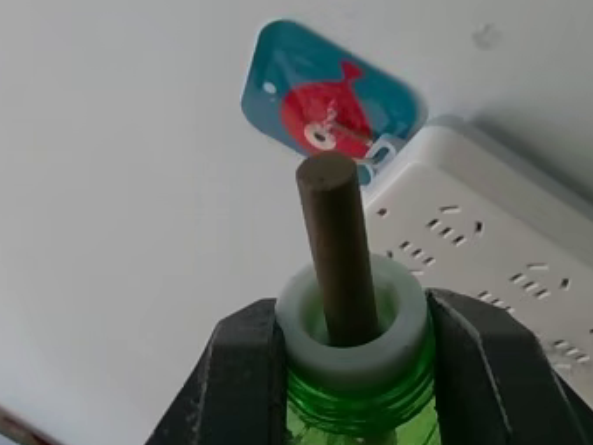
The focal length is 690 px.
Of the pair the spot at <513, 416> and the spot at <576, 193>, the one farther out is the spot at <576, 193>.
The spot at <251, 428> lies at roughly 2.7 in from the camera.
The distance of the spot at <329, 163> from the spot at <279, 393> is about 1.0 in.
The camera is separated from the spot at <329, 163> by 3.0 in.
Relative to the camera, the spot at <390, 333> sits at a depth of 3.4 in.
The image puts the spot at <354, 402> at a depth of 3.4 in.
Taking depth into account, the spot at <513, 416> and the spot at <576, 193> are 5.9 in apart.
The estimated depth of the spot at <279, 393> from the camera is 2.9 in.
